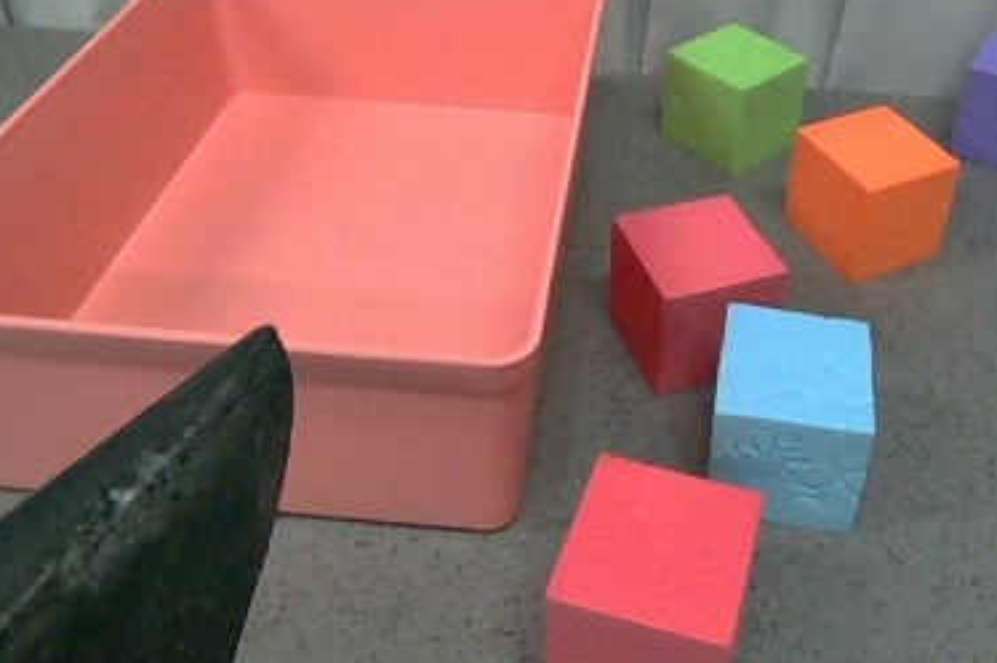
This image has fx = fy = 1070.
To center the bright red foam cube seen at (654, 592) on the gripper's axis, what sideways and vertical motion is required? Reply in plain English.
In the gripper's own frame, pointing the fingers straight at the bright red foam cube seen at (654, 592) calls for a shift of 0.2 centimetres left and 21.0 centimetres down.
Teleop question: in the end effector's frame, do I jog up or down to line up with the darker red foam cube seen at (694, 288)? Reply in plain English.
In the end effector's frame, the vertical direction toward the darker red foam cube seen at (694, 288) is down.
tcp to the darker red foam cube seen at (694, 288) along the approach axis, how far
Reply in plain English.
The approach depth from the fingertips to the darker red foam cube seen at (694, 288) is about 28.5 centimetres.
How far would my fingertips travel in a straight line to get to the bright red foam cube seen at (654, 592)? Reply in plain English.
Right now, the bright red foam cube seen at (654, 592) is 25.3 centimetres from the gripper tips.
